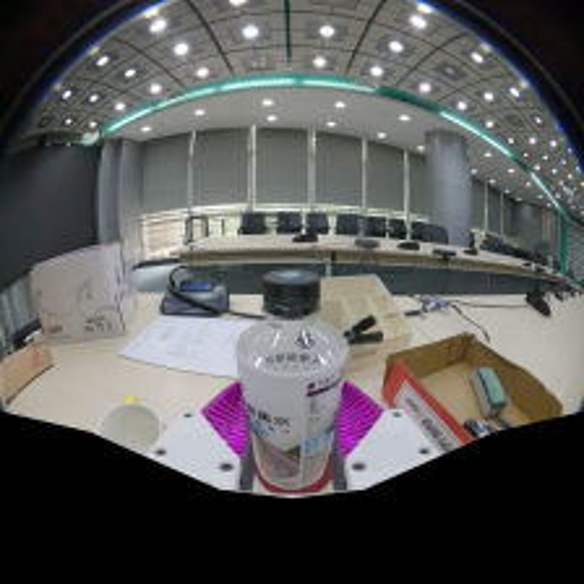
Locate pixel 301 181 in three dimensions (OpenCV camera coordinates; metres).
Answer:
(0.176, -2.516, 4.812)

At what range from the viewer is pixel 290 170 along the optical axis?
15.343 ft

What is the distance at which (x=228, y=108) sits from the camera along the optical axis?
2925 millimetres

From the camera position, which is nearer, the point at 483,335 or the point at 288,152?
the point at 483,335

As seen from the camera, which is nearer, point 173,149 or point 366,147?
point 173,149

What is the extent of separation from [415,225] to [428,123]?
3125 mm

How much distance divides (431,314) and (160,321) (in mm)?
763

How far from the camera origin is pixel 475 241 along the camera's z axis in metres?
5.800

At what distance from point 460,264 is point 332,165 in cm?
417.6

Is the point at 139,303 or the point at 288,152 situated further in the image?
the point at 288,152

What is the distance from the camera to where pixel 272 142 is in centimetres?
436.1

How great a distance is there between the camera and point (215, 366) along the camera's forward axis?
37.5 cm

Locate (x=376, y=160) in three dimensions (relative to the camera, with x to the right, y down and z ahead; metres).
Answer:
(2.148, -3.366, 4.889)

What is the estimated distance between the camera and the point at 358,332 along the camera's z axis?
335 mm

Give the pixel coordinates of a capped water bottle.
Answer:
(290, 366)

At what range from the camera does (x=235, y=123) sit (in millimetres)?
3779

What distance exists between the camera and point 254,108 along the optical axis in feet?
10.048

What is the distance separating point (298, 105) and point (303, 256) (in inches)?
129.77
